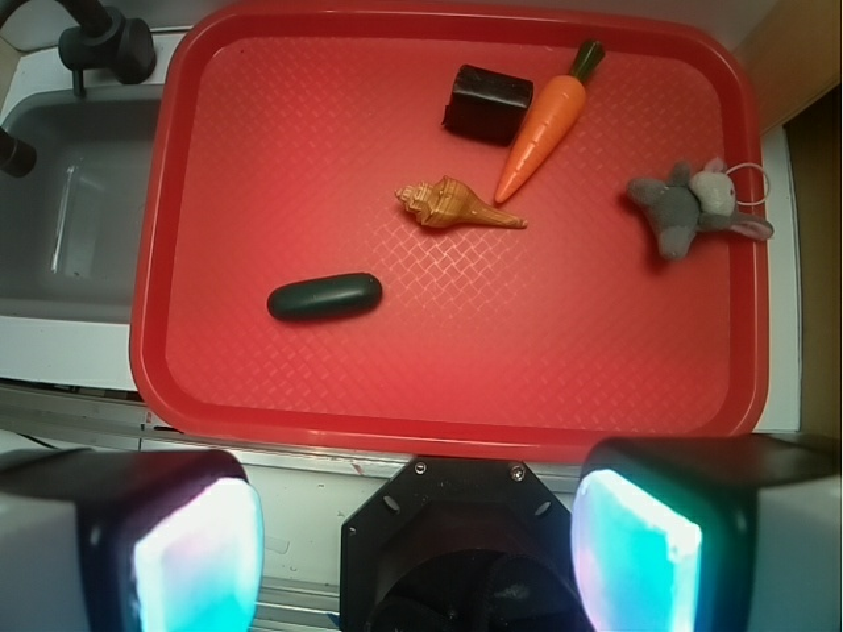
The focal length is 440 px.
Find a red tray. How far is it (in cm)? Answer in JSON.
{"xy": [264, 119], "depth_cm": 30.9}
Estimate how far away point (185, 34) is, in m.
0.321
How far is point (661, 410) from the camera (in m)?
0.285
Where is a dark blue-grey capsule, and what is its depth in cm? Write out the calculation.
Location: (324, 296)
Endpoints: (267, 307), (382, 289)
Span in pixels = √((382 - 267)² + (307 - 289)²) = 116 px
Physical span ≈ 7.6 cm
Depth = focal length × physical span / span in pixels = 440 × 7.6 / 116 = 28.8 cm
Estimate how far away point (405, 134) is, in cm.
30.6
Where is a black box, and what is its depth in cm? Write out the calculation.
Location: (485, 103)
Endpoints: (451, 97), (524, 115)
Span in pixels = √((524 - 451)² + (115 - 97)²) = 75 px
Physical span ≈ 4.7 cm
Depth = focal length × physical span / span in pixels = 440 × 4.7 / 75 = 27.6 cm
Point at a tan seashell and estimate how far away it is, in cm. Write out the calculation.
Location: (455, 206)
Endpoints: (460, 182), (461, 225)
Span in pixels = √((461 - 460)² + (225 - 182)²) = 43 px
Physical span ≈ 2.8 cm
Depth = focal length × physical span / span in pixels = 440 × 2.8 / 43 = 28.7 cm
